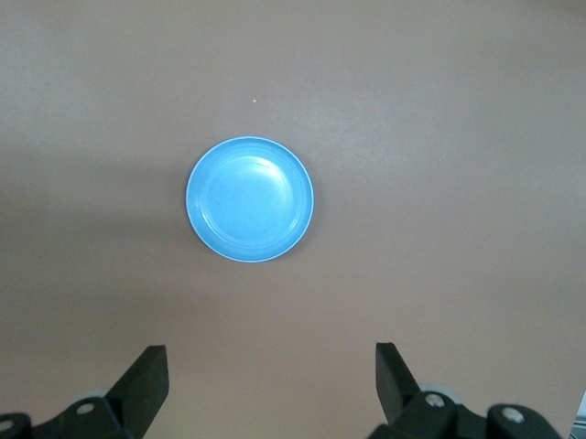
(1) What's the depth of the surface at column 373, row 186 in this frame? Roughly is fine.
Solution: 0.58 metres.
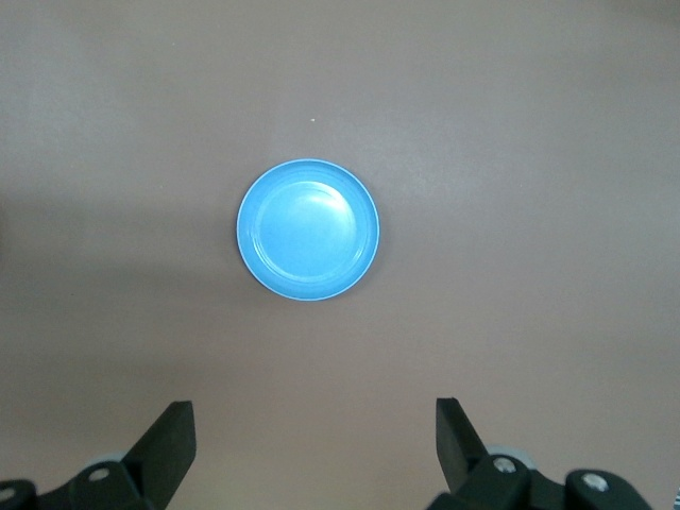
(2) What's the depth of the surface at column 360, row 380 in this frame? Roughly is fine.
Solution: 0.64 metres.
